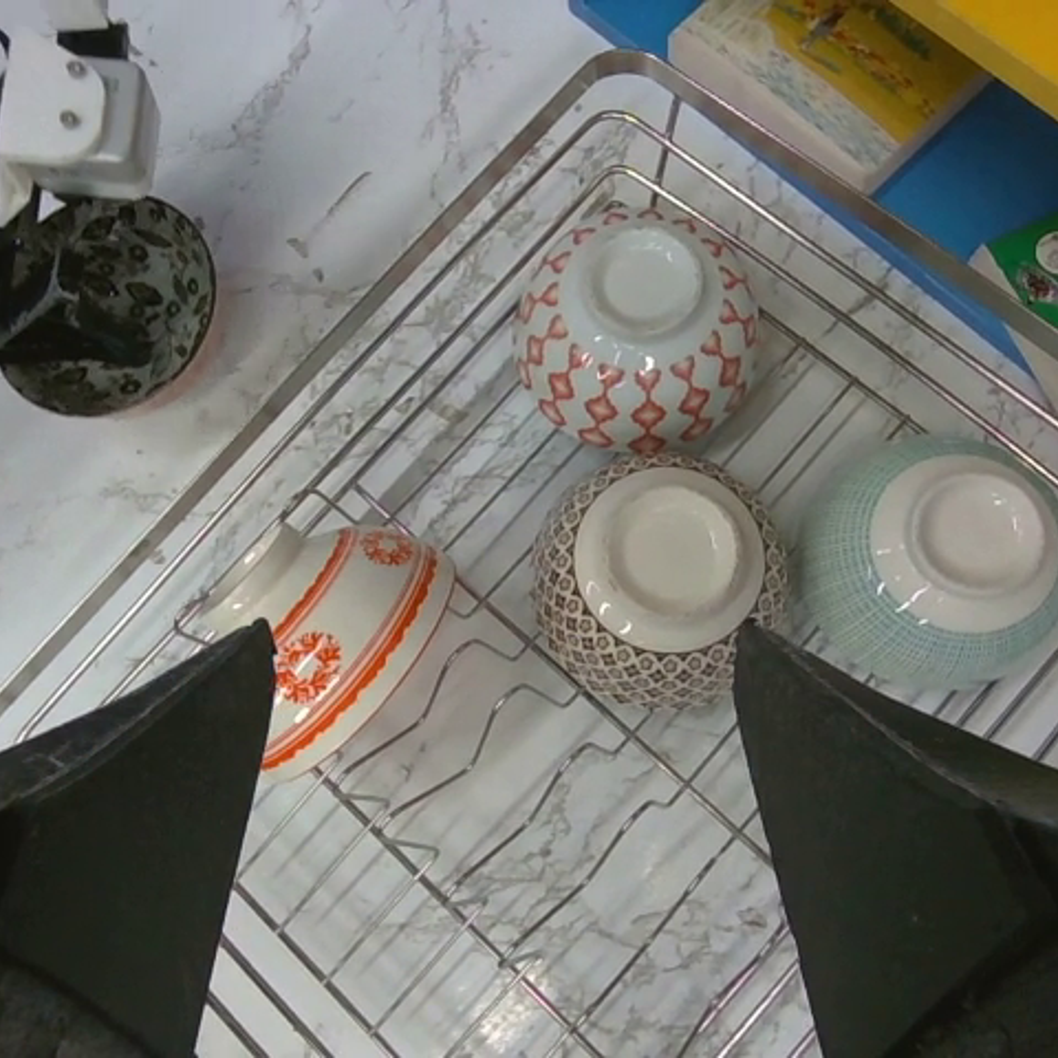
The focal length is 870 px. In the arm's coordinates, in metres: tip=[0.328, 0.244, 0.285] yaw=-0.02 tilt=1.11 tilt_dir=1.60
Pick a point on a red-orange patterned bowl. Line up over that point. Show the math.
Red-orange patterned bowl: at (638, 331)
Where the gripper would land: (563, 708)
Offset right in the picture ≈ 0.037 m
Offset up in the picture ≈ 0.148 m
Picture right, in the arm's axes = (cos(yaw), sin(yaw)) = (cos(-0.02), sin(-0.02)) = (1.000, -0.020)
Picture up, in the arm's axes = (-sin(yaw), cos(yaw)) = (0.020, 1.000)
Move = offset right × picture right + offset up × picture up = 0.037 × (1.000, -0.020) + 0.148 × (0.020, 1.000) = (0.040, 0.147) m
Goal = tip + move = (0.328, 0.244) + (0.040, 0.147) = (0.368, 0.391) m
Distance to move = √(0.040² + 0.147²) = 0.152 m
Lined up already (within 0.02 m)? 0.152 ≥ 0.02, so no
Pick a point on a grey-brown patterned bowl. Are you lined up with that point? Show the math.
Grey-brown patterned bowl: at (664, 578)
Where the gripper would land: (563, 708)
Offset right in the picture ≈ 0.043 m
Offset up in the picture ≈ 0.045 m
Picture right, in the arm's axes = (cos(yaw), sin(yaw)) = (cos(-0.02), sin(-0.02)) = (1.000, -0.020)
Picture up, in the arm's axes = (-sin(yaw), cos(yaw)) = (0.020, 1.000)
Move = offset right × picture right + offset up × picture up = 0.043 × (1.000, -0.020) + 0.045 × (0.020, 1.000) = (0.044, 0.044) m
Goal = tip + move = (0.328, 0.244) + (0.044, 0.044) = (0.372, 0.288) m
Distance to move = √(0.044² + 0.044²) = 0.062 m
Lined up (within 0.02 m)? 0.062 ≥ 0.02, so no
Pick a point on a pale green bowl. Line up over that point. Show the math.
Pale green bowl: at (935, 558)
Where the gripper would land: (563, 708)
Offset right in the picture ≈ 0.145 m
Offset up in the picture ≈ 0.050 m
Picture right, in the arm's axes = (cos(yaw), sin(yaw)) = (cos(-0.02), sin(-0.02)) = (1.000, -0.020)
Picture up, in the arm's axes = (-sin(yaw), cos(yaw)) = (0.020, 1.000)
Move = offset right × picture right + offset up × picture up = 0.145 × (1.000, -0.020) + 0.050 × (0.020, 1.000) = (0.146, 0.047) m
Goal = tip + move = (0.328, 0.244) + (0.146, 0.047) = (0.474, 0.291) m
Distance to move = √(0.146² + 0.047²) = 0.153 m
Lined up already (within 0.02 m)? 0.153 ≥ 0.02, so no
